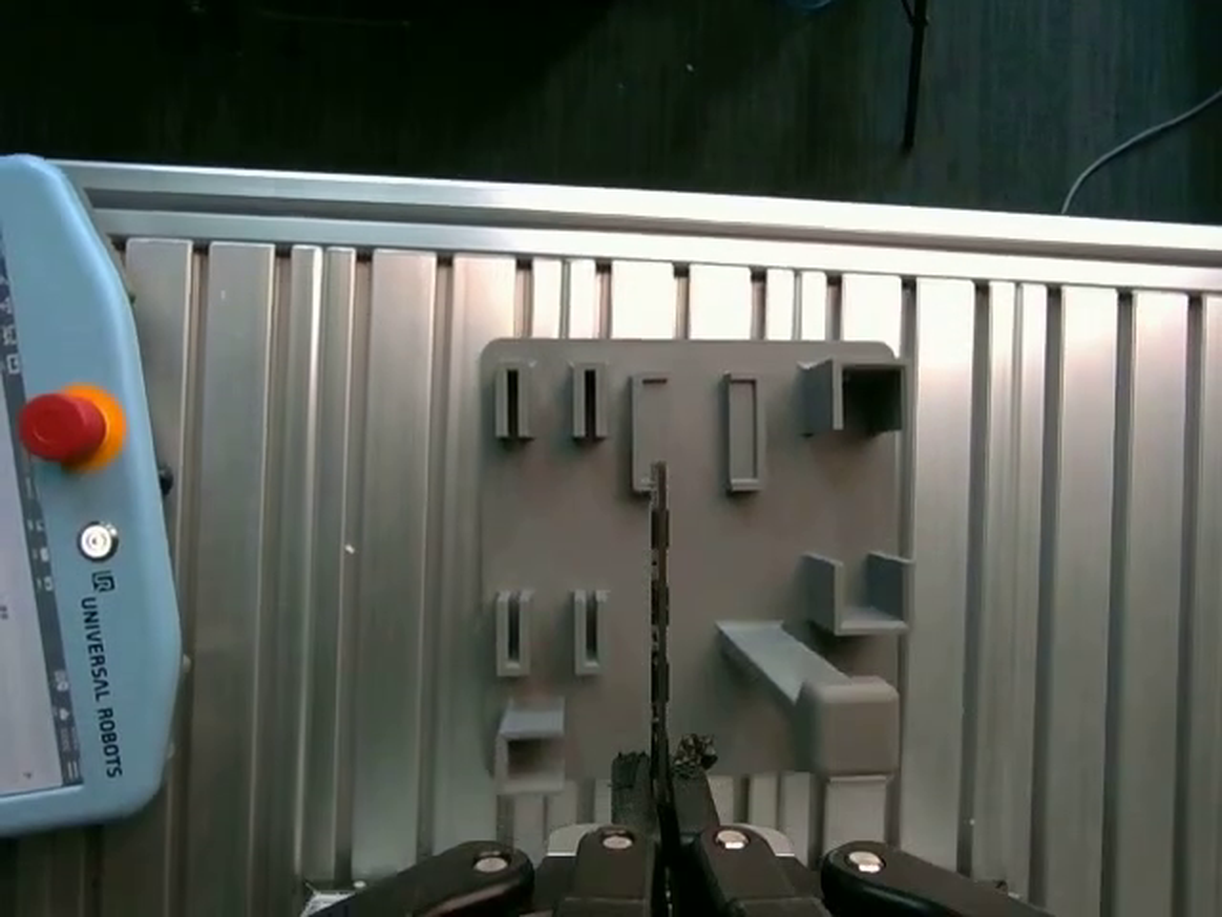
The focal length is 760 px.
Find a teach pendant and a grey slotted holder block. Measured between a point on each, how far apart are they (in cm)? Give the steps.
Teach pendant: at (77, 497), depth ≈ 32.5 cm
Grey slotted holder block: at (575, 518), depth ≈ 37.2 cm
Gap across the image ≈ 21.5 cm
Depth gap = 37.2 - 32.5 = 4.7 cm
Total distance = √(gap across the image² + depth gap²) = √(21.5² + 4.7²) = 22.0 cm
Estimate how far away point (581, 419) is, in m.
0.351
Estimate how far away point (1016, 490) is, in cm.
39.3
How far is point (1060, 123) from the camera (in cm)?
127.6
